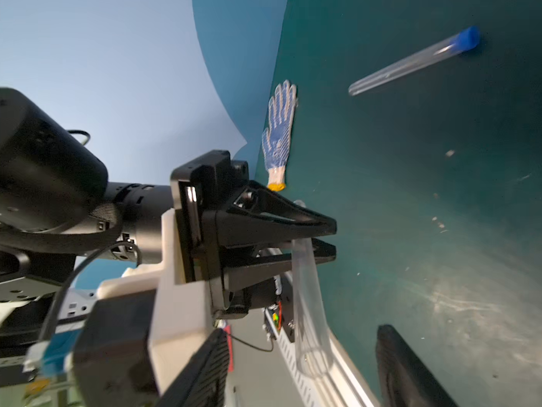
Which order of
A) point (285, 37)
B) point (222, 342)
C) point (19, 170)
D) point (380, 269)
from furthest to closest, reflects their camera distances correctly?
point (285, 37) > point (380, 269) > point (19, 170) > point (222, 342)

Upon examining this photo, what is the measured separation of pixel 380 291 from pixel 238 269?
0.19 metres

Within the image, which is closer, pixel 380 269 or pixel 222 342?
pixel 222 342

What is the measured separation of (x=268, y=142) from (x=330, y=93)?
22.2 centimetres

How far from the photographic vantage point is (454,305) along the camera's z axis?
0.21 metres

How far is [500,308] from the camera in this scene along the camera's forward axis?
0.583ft

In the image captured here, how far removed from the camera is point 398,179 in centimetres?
26.6

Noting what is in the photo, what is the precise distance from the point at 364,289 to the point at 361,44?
0.966 feet

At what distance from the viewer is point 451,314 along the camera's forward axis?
0.21m

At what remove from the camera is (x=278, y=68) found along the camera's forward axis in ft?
1.89

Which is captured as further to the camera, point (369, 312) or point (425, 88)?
point (369, 312)

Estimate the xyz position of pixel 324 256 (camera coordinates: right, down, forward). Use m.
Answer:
(0.039, 0.035, 0.182)

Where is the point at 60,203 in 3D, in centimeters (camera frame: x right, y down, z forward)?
(-12.7, 0.0, 17.1)

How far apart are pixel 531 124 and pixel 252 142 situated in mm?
557

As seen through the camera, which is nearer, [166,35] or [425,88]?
[425,88]

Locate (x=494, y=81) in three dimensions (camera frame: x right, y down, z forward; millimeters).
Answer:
(179, -90, 186)

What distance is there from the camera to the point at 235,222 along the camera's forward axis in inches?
6.35

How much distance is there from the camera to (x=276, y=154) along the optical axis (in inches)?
21.48

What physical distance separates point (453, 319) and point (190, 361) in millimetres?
225

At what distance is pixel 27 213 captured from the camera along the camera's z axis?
0.17 metres

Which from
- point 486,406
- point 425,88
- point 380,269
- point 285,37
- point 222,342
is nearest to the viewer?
point 222,342

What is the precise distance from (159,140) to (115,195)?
1.502 feet

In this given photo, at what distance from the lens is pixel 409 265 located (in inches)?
9.81
